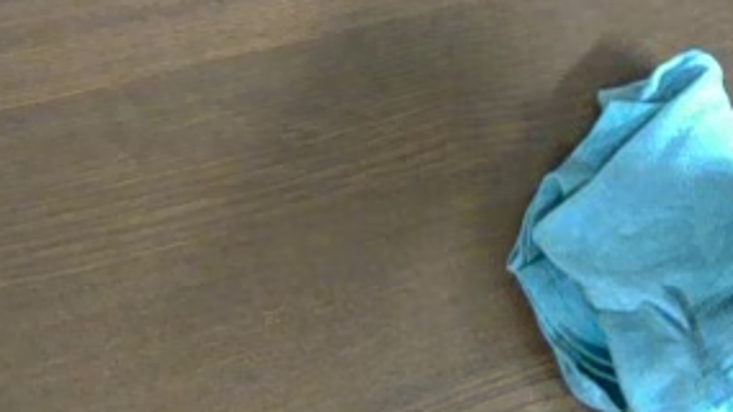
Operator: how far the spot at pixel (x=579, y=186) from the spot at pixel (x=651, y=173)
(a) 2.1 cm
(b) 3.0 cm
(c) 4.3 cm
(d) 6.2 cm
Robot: c
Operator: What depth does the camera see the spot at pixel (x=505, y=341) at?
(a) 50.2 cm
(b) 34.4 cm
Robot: a
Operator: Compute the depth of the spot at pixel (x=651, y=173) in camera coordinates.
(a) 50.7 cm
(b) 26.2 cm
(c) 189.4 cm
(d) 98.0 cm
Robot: a
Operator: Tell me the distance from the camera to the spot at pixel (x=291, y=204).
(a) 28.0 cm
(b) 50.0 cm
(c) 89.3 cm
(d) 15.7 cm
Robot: b
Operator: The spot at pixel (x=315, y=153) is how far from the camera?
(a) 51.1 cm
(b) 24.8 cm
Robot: a
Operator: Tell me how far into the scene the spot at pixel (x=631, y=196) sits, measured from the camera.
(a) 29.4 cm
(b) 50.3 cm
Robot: b
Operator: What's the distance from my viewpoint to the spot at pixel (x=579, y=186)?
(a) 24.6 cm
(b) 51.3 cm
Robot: b
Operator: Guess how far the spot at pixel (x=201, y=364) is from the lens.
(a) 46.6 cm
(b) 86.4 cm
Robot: a
